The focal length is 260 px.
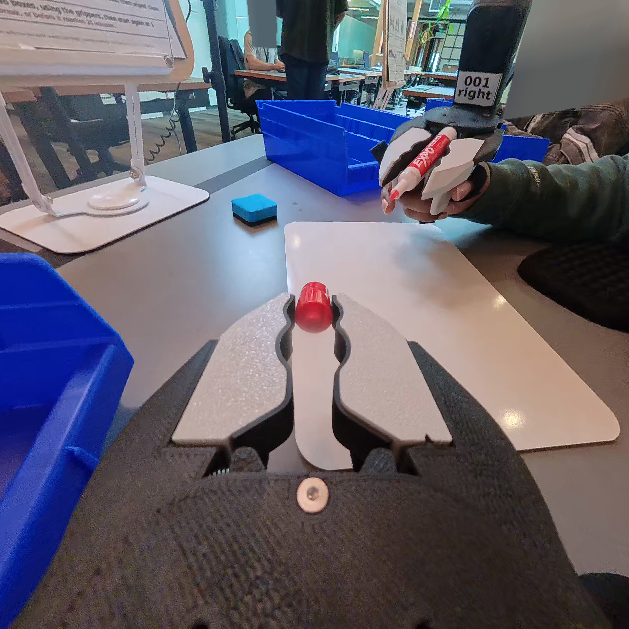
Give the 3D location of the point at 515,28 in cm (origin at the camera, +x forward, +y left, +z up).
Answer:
(21.5, -16.4, 23.3)

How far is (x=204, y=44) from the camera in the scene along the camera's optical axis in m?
4.20

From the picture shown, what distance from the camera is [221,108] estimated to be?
2.474ft

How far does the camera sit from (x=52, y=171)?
1.49 meters

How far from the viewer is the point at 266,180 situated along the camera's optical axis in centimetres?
50.5

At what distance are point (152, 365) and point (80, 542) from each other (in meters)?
0.17

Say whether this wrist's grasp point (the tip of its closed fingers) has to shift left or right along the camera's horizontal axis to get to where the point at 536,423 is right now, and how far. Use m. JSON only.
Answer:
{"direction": "right", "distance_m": 0.155}

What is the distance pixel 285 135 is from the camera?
1.672ft

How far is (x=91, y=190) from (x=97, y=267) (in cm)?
21.8

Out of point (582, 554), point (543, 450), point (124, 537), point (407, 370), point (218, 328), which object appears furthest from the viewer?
point (218, 328)

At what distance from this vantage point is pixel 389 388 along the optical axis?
3.01 inches

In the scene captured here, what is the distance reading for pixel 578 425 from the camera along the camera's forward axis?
0.18 metres

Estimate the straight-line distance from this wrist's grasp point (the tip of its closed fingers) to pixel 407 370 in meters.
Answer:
0.07

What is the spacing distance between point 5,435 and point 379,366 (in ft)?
0.74

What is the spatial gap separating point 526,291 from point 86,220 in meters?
0.54

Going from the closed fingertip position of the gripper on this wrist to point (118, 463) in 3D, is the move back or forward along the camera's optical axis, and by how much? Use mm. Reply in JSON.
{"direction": "back", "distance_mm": 86}

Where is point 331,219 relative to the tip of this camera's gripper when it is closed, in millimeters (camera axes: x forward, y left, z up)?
(254, -26, 134)

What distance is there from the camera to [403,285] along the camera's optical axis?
29.0 centimetres

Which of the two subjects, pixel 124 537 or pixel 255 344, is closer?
pixel 124 537

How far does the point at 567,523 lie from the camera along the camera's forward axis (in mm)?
144

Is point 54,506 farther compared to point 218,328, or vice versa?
point 218,328

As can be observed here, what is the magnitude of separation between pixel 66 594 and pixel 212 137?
4561 mm

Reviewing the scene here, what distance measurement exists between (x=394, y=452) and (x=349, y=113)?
0.75 m

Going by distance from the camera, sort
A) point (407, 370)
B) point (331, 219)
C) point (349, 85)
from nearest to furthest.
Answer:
point (407, 370), point (331, 219), point (349, 85)

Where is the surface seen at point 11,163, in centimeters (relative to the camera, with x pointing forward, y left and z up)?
(129.4, 148.5, 74.0)

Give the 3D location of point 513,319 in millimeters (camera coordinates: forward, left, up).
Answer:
(260, -195, -5)

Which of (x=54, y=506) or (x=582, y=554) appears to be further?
(x=582, y=554)
